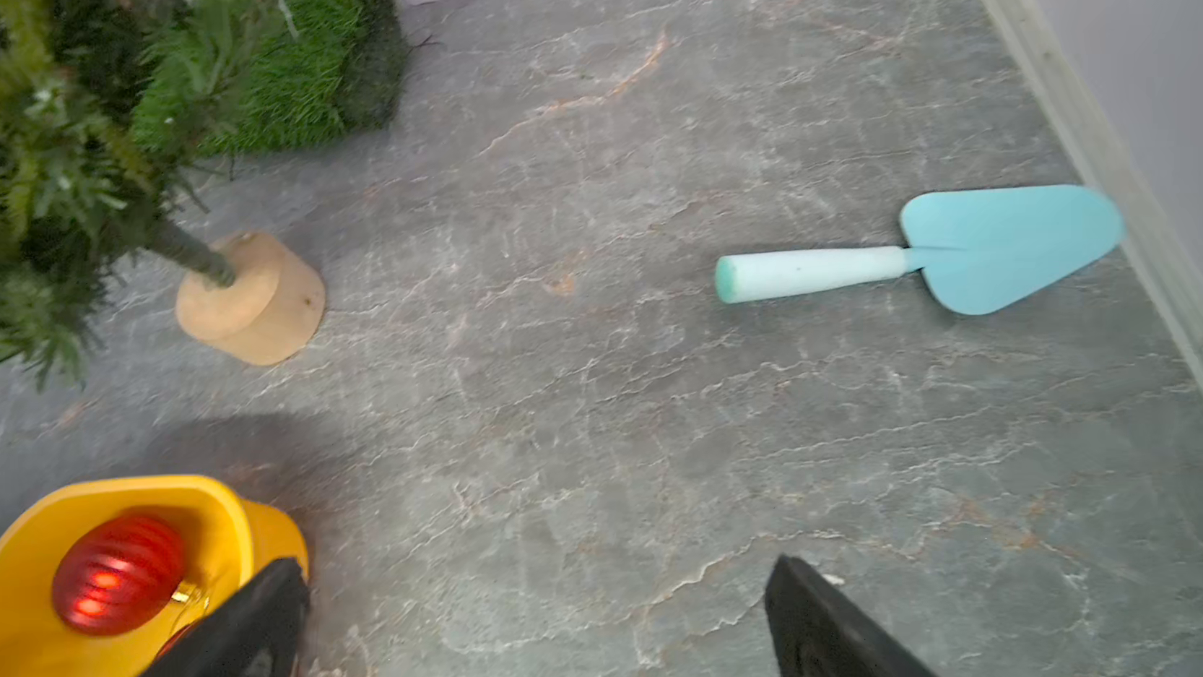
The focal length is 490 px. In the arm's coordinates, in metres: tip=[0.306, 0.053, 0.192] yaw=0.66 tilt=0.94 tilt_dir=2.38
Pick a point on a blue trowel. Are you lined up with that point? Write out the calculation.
Blue trowel: at (960, 251)
Spot straight below the gripper: (604, 582)
Offset right in the picture ≈ 0.207 m
Offset up in the picture ≈ 0.154 m
Picture right, in the arm's axes = (cos(yaw), sin(yaw)) = (cos(0.66), sin(0.66)) = (0.790, 0.613)
Picture up, in the arm's axes = (-sin(yaw), cos(yaw)) = (-0.613, 0.790)
Move = offset right * picture right + offset up * picture up = 0.207 * (0.790, 0.613) + 0.154 * (-0.613, 0.790) = (0.069, 0.249) m
Target = tip + move = (0.306, 0.053) + (0.069, 0.249) = (0.375, 0.302) m
Length of the move = sqrt(0.069^2 + 0.249^2) = 0.258 m
Lined up (within 0.02 m)? 0.258 >= 0.02, so no
